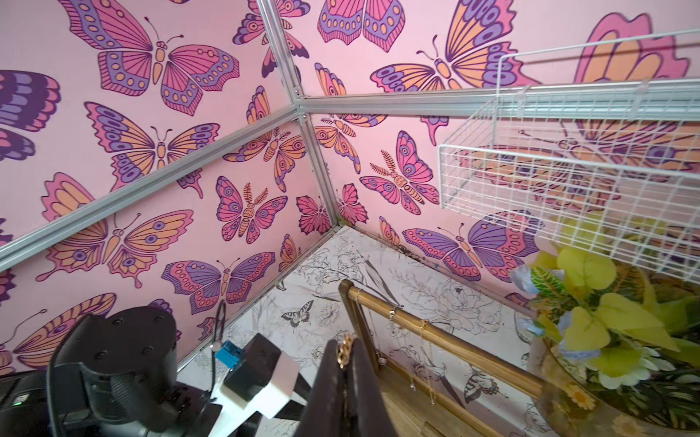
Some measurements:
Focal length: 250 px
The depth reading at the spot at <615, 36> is 26.4 cm.
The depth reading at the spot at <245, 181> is 67.7 cm.
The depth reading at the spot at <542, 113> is 30.6 cm.
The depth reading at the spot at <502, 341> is 47.5 cm.
